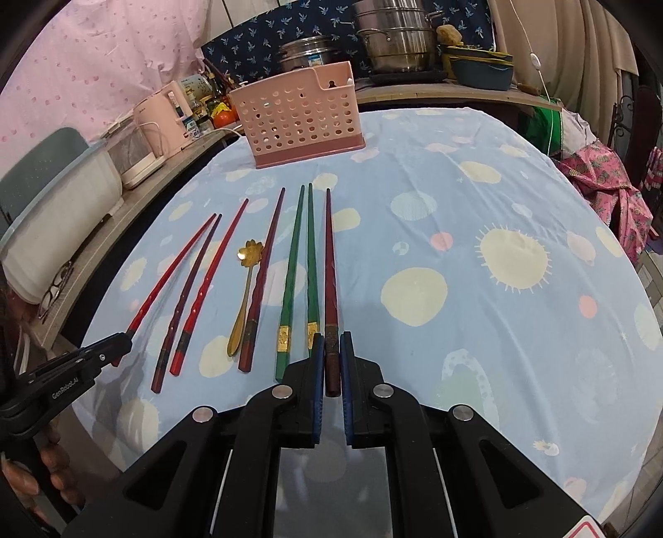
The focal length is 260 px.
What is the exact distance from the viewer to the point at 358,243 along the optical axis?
0.714 ft

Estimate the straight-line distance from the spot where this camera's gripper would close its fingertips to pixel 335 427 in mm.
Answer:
47

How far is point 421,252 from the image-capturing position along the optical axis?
0.194 m

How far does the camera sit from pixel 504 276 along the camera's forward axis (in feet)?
0.527

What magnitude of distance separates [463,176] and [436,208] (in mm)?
78

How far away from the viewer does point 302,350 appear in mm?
163

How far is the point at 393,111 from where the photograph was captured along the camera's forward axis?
489 millimetres

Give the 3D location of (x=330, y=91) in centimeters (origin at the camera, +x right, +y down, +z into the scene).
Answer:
(-0.5, -26.8, 29.7)

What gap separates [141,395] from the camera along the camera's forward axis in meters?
0.160

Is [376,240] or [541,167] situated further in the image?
[541,167]

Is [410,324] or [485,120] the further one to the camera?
[485,120]

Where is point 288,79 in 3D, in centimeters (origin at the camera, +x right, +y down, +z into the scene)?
(-6.4, -28.1, 27.8)

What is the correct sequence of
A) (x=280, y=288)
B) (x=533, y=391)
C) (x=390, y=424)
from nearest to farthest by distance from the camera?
(x=390, y=424) → (x=533, y=391) → (x=280, y=288)

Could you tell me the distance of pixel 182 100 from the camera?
568 mm

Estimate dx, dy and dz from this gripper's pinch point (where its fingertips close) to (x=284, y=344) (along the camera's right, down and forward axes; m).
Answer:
(-0.034, 0.008, 0.035)

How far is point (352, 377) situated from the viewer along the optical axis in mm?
85

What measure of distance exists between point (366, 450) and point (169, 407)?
148mm

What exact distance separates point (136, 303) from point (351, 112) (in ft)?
1.289

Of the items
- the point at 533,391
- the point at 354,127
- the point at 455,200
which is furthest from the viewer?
the point at 354,127

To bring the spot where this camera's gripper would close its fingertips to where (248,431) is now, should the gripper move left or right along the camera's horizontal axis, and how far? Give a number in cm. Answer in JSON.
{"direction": "left", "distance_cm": 2.4}

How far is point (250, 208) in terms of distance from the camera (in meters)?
0.307

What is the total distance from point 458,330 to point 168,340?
0.233 m

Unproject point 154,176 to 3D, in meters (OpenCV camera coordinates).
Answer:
(-0.470, -0.268, 0.517)

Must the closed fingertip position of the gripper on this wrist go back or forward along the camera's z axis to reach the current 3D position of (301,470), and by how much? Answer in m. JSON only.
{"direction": "back", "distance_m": 0.018}

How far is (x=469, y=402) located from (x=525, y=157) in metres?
0.348

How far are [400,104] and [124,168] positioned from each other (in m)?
0.825

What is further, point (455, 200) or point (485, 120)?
point (485, 120)
